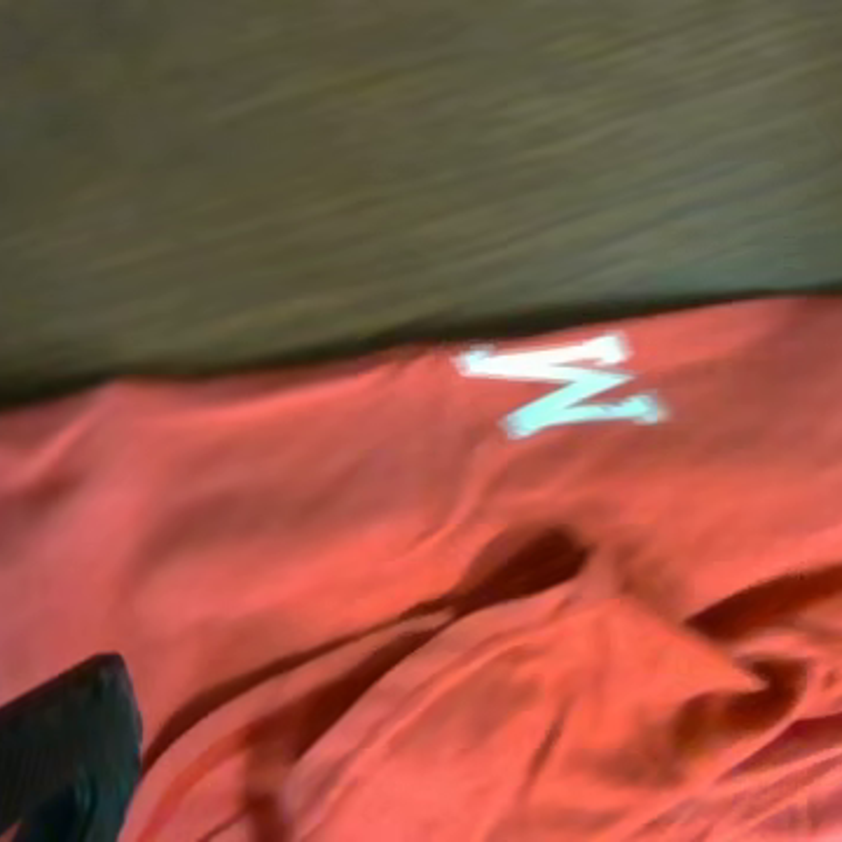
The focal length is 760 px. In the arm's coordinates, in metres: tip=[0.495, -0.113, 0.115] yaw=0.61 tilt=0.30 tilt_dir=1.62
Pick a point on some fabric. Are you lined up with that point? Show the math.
Fabric: at (504, 583)
Going straight down, the gripper lands at: (439, 467)
Gap right in the image ≈ 0.017 m
Gap up in the image ≈ -0.034 m
Image right, in the arm's axes = (cos(yaw), sin(yaw)) = (cos(0.61), sin(0.61)) = (0.820, 0.573)
Image up, in the arm's axes = (-sin(yaw), cos(yaw)) = (-0.573, 0.820)
Move = gap right × image right + gap up × image up = 0.017 × (0.820, 0.573) + (-0.034) × (-0.573, 0.820) = (0.033, -0.018) m
Target = tip + move = (0.495, -0.113) + (0.033, -0.018) = (0.528, -0.131) m
Distance to move = √(0.033² + (-0.018)²) = 0.038 m
Lined up (within 0.02 m)? 0.038 ≥ 0.02, so no
